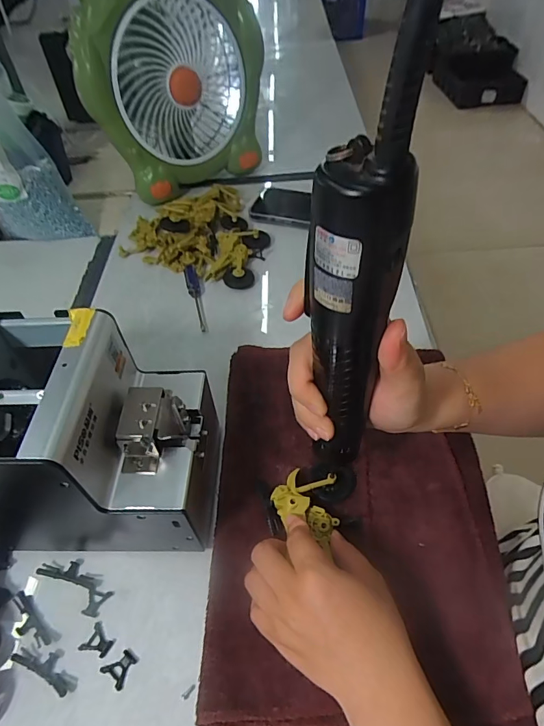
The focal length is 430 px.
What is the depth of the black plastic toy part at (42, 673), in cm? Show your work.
Edges: (14, 652), (67, 692)
Actual span ≈ 4.8 cm
Span in the image = √((67 - 14)² + (692 - 652)²) = 66 px
Distance = focal length × actual span / span in the image = 430 × 4.8 / 66 = 31.3 cm
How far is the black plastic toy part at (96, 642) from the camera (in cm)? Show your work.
Edges: (101, 621), (80, 651)
Actual span ≈ 2.6 cm
Span in the image = √((101 - 80)² + (651 - 621)²) = 37 px
Distance = focal length × actual span / span in the image = 430 × 2.6 / 37 = 30.2 cm
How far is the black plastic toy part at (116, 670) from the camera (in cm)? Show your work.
Edges: (102, 674), (131, 650)
Actual span ≈ 2.6 cm
Span in the image = √((131 - 102)² + (674 - 650)²) = 38 px
Distance = focal length × actual span / span in the image = 430 × 2.6 / 38 = 29.4 cm
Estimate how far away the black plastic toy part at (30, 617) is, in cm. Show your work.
Edges: (19, 590), (47, 645)
Actual span ≈ 4.7 cm
Span in the image = √((47 - 19)² + (645 - 590)²) = 62 px
Distance = focal length × actual span / span in the image = 430 × 4.7 / 62 = 32.6 cm
